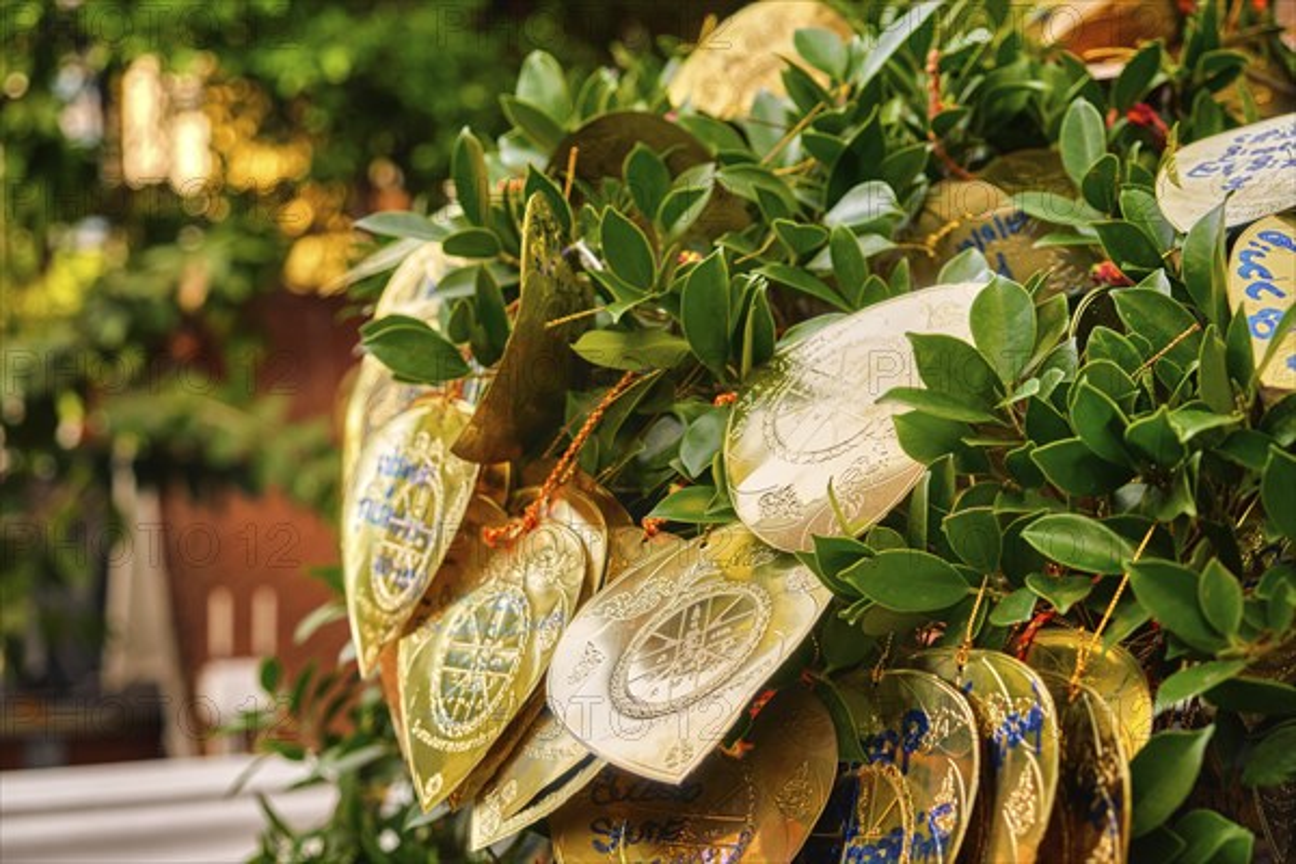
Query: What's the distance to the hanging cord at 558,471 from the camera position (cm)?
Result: 87.4 cm
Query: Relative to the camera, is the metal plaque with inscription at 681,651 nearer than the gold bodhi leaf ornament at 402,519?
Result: yes
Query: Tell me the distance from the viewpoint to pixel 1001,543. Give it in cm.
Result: 74.6 cm
